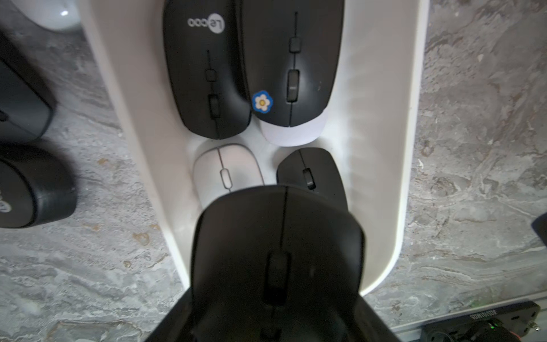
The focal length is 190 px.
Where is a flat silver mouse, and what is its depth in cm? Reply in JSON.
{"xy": [228, 169], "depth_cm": 15.3}
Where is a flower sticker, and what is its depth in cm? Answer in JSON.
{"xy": [263, 102], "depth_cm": 11.2}
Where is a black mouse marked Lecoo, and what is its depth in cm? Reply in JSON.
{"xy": [207, 74], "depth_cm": 12.0}
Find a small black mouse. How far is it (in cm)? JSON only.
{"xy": [310, 171], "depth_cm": 16.5}
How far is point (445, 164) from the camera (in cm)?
20.4
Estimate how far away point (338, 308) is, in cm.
6.0
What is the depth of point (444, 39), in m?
0.163
